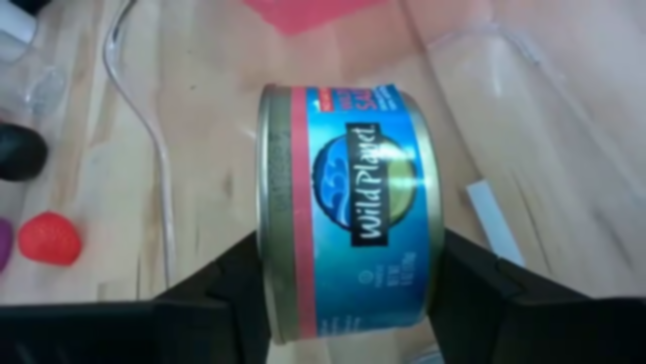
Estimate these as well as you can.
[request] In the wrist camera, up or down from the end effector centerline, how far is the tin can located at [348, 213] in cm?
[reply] up 2.1 cm
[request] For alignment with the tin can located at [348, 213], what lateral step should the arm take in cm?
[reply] left 0.4 cm
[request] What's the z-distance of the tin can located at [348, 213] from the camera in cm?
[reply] 7.6 cm
